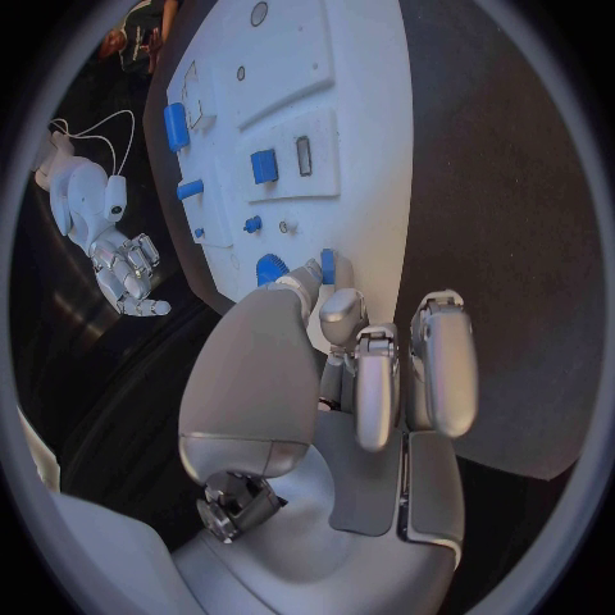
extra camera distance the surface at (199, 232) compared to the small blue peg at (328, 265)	0.118 m.
